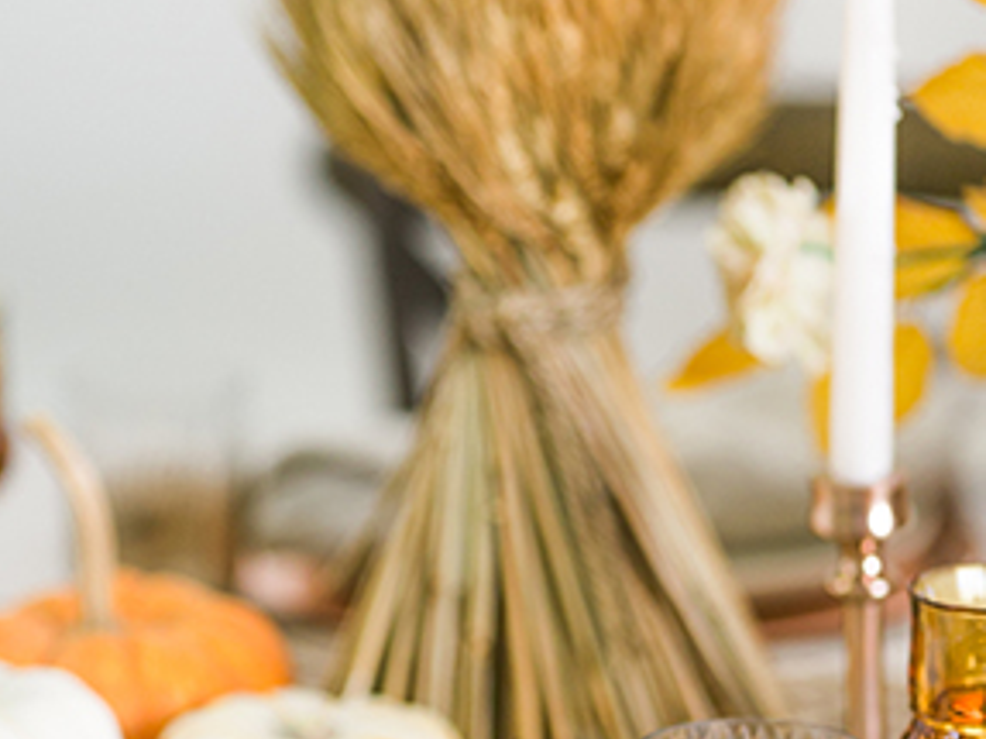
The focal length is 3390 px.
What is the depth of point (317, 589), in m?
1.602
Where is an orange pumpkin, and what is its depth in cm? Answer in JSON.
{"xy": [125, 630], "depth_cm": 138.5}
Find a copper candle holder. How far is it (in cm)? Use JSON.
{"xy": [867, 689], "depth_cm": 121.5}
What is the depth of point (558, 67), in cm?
124.5
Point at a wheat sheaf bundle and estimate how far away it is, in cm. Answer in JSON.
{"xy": [541, 159], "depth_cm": 126.8}
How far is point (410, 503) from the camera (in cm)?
132.4
